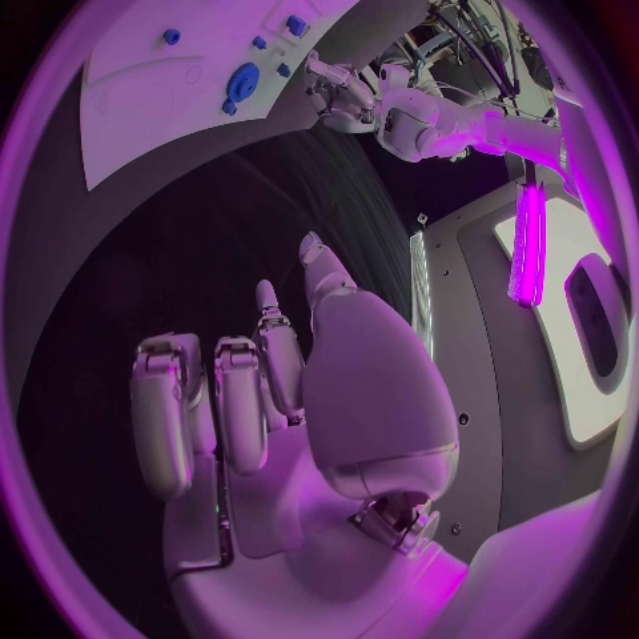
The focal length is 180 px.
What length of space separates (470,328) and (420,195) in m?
1.964

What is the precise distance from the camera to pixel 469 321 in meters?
1.261

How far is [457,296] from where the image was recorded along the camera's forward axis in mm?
1488

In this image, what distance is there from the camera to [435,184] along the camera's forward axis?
6.830 feet

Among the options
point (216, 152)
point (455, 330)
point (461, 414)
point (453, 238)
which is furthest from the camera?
point (453, 238)

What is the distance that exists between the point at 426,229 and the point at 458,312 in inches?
64.66

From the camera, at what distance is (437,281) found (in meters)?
1.799

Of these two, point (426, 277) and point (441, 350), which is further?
point (426, 277)

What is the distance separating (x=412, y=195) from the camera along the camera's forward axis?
2.328 m

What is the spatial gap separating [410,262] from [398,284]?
871 mm

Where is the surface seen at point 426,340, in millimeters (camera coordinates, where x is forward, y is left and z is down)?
(1521, -1075, 158)

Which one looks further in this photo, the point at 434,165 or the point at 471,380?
the point at 434,165

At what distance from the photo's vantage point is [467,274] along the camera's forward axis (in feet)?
4.896

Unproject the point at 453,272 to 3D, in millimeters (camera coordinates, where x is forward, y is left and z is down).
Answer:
(1674, -1595, -436)

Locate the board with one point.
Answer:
(148, 100)

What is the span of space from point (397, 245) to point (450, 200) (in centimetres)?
132.2

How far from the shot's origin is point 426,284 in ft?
6.282

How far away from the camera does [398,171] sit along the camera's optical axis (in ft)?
7.204
